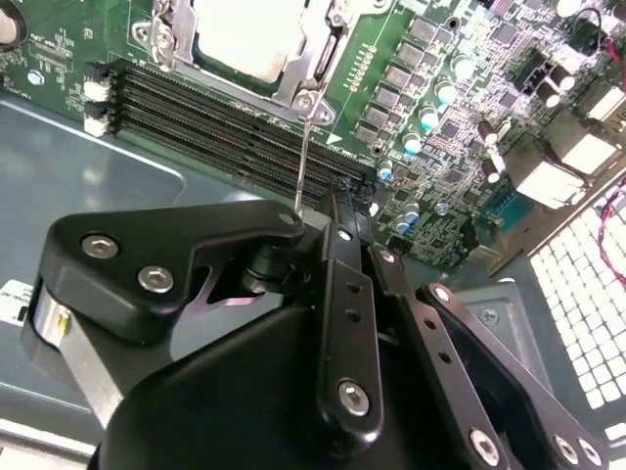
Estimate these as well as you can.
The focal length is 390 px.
Query: How much further from the camera does the spot at pixel (55, 98) appear to be than the spot at pixel (461, 57) in centimetres? No need to be exact. Digits only.
Result: 4
Query: Camera-to-spot at pixel (138, 356) range in centimetres? No need to be exact. Digits only.
Result: 7
Query: How distant is the spot at pixel (461, 57) from the spot at pixel (485, 455) in centimetres? No need to be exact. Digits only.
Result: 16
